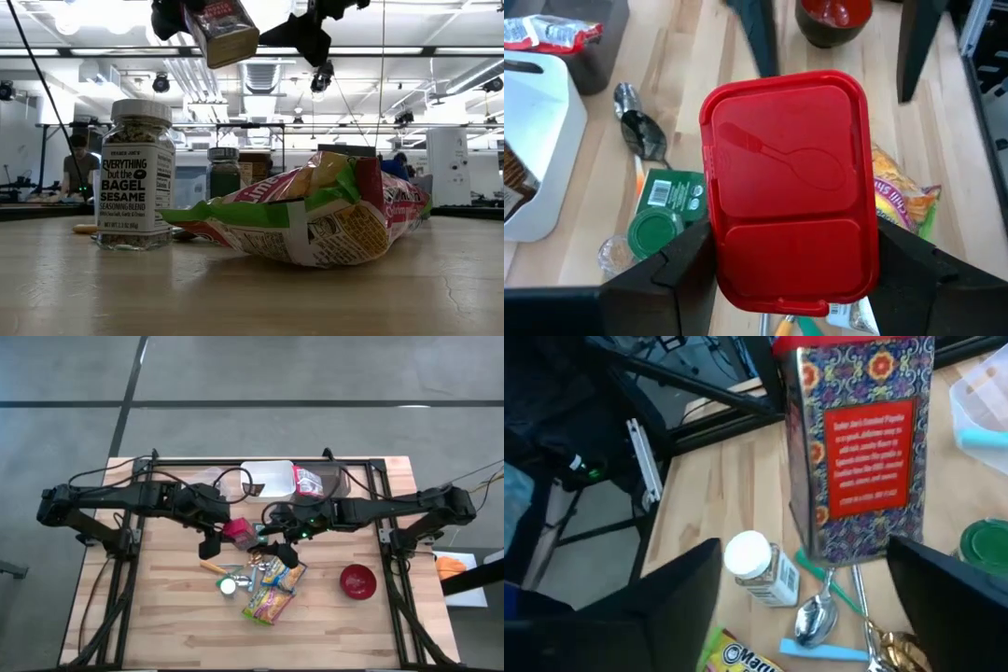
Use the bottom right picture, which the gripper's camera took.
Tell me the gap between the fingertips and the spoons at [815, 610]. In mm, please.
~233 millimetres.

